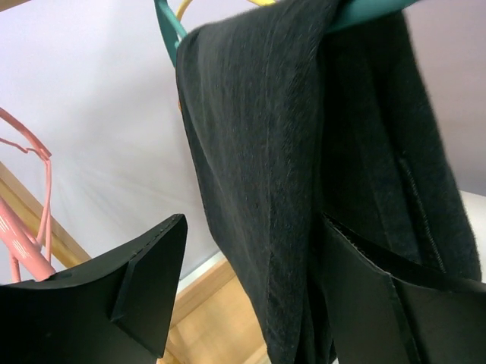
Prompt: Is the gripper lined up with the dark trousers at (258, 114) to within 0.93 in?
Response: no

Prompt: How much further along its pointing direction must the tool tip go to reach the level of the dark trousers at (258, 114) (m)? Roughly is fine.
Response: 0.02 m

